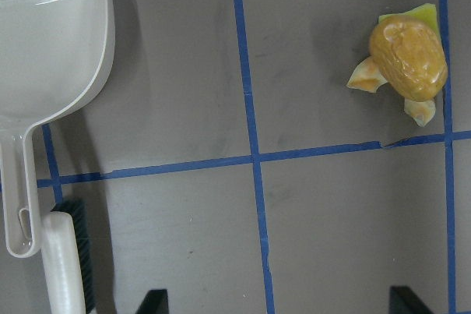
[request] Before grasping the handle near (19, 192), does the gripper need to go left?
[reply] yes
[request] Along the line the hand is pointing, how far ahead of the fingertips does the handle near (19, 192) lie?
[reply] 0.201 m
